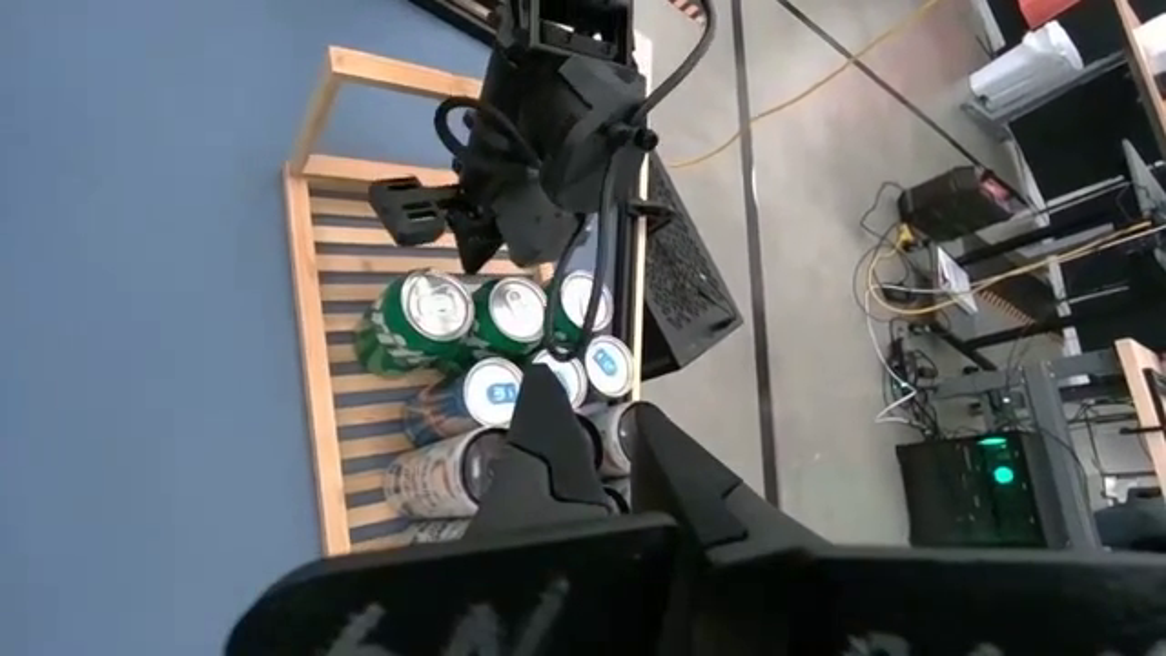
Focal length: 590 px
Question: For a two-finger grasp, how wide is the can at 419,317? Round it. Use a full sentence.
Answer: The real width of the can at 419,317 is roughly 6 cm.

